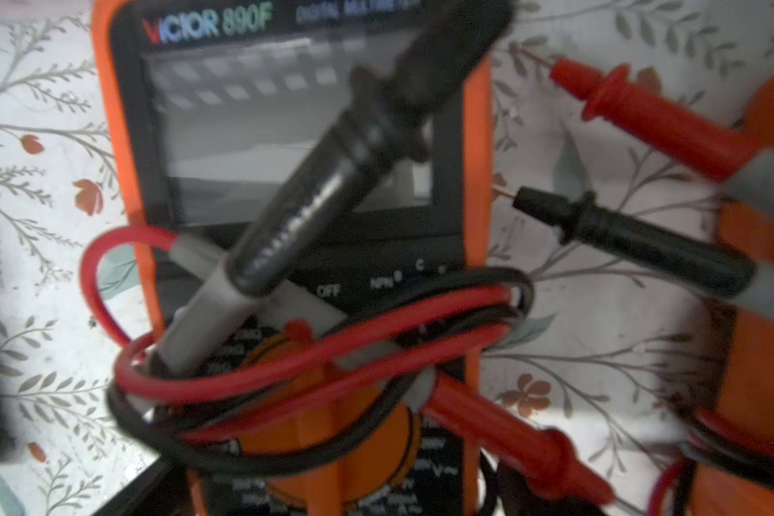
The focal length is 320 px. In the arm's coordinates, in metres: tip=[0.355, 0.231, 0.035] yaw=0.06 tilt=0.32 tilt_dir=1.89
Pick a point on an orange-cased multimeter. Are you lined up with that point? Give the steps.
Orange-cased multimeter: pixel (226, 89)
Going straight down, the gripper lands at: (355, 462)
Offset right in the image ~ -0.026 m
Offset up in the image ~ 0.092 m
Image right, in the arm's axes = (cos(yaw), sin(yaw)) = (cos(0.06), sin(0.06)) = (0.998, 0.060)
Image up, in the arm's axes = (-sin(yaw), cos(yaw)) = (-0.060, 0.998)
Move = offset right * image right + offset up * image up = -0.026 * (0.998, 0.060) + 0.092 * (-0.060, 0.998) = (-0.031, 0.090) m
Goal = tip + move = (0.355, 0.231) + (-0.031, 0.090) = (0.324, 0.321) m
Length of the move = sqrt((-0.031)**2 + 0.090**2) = 0.095 m
Lined up (within 0.02 m)? 0.095 >= 0.02, so no
